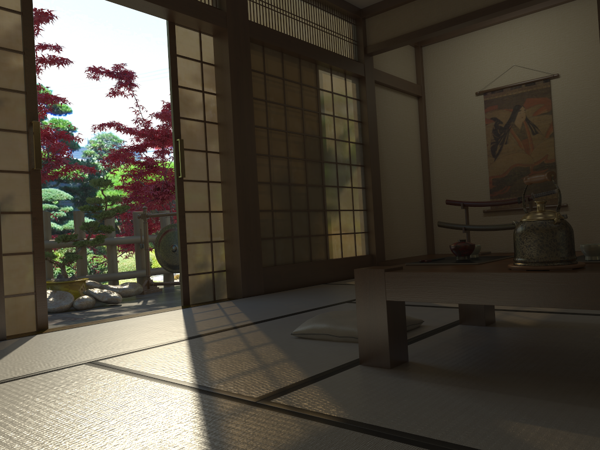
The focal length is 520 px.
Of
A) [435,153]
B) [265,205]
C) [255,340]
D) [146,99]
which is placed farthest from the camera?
[146,99]

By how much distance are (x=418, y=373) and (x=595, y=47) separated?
5.35 meters

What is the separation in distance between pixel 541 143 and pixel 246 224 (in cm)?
374

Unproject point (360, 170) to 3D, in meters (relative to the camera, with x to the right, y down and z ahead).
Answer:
(0.67, -0.61, 5.82)

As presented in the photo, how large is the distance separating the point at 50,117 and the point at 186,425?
31.0ft

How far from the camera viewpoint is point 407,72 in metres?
6.75

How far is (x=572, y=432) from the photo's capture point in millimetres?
1188

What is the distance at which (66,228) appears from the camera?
952 centimetres

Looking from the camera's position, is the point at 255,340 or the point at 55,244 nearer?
the point at 255,340

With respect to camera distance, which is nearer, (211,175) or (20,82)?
(20,82)

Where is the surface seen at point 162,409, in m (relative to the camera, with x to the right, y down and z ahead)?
(-0.40, 0.54, 1.52)

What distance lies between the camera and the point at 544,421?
126 centimetres

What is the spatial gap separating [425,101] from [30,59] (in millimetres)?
5012

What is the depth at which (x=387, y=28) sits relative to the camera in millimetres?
5727

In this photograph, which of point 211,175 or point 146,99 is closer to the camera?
point 211,175

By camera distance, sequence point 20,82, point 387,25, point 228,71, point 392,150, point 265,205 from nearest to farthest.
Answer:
point 20,82 < point 228,71 < point 265,205 < point 387,25 < point 392,150

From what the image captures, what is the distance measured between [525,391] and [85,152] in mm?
9709

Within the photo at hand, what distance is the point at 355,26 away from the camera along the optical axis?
591cm

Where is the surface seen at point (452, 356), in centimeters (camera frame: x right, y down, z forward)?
(57, 49, 194)

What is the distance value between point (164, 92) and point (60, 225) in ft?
11.1

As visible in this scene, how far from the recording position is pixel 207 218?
428 centimetres

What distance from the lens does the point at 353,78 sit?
5826 mm

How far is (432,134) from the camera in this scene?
6.87 m
